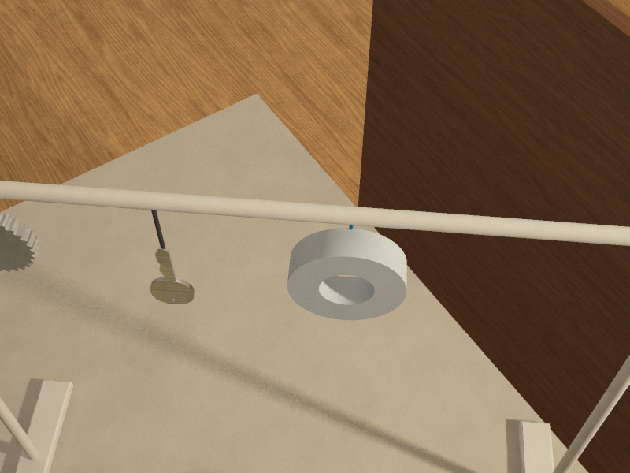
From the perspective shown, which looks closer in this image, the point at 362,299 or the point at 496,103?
the point at 362,299

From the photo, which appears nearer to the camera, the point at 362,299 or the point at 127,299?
the point at 362,299

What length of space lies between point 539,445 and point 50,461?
47.4 centimetres

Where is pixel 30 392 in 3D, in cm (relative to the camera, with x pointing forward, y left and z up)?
(86.3, 29.1, -16.0)

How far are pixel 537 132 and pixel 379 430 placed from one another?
38.4 centimetres

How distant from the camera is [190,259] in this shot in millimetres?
959

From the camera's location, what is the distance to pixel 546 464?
809 millimetres

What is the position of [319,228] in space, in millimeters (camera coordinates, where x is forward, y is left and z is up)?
(985, -5, 10)

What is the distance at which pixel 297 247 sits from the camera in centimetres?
47.9

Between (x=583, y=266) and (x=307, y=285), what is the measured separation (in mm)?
614

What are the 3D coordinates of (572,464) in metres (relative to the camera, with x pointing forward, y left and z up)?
(0.697, -0.213, -0.188)

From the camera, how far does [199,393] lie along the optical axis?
86.3 cm

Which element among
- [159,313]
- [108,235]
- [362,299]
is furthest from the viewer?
[108,235]

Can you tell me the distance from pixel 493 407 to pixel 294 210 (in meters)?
0.48

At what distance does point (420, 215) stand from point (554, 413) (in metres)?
0.88

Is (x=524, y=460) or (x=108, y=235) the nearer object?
(x=524, y=460)

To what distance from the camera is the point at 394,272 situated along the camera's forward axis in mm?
464

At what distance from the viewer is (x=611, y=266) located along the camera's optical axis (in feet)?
3.14

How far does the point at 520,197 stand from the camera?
1051 mm

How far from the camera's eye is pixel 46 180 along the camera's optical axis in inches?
87.89

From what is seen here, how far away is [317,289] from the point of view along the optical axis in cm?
48.4

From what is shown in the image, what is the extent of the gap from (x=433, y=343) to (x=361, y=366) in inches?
3.23

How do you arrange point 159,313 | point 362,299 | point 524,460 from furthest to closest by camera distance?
point 159,313, point 524,460, point 362,299
